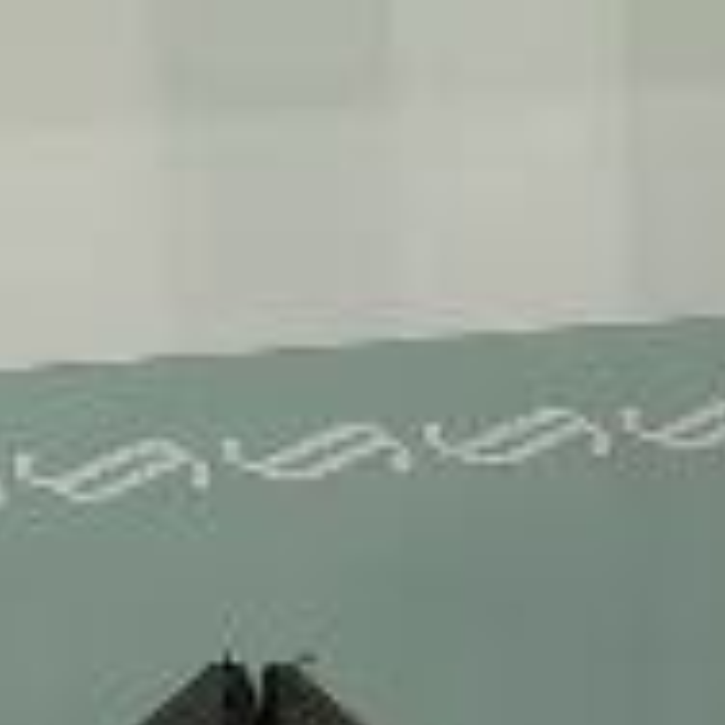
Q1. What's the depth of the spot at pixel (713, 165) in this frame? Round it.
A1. ~32 centimeters

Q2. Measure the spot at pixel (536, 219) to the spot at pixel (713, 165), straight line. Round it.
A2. ~3 centimeters

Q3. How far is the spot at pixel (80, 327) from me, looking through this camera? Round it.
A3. ~31 centimeters

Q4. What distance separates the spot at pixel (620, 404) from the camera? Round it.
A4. ~32 centimeters

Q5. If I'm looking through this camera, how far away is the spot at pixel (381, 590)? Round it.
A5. ~32 centimeters

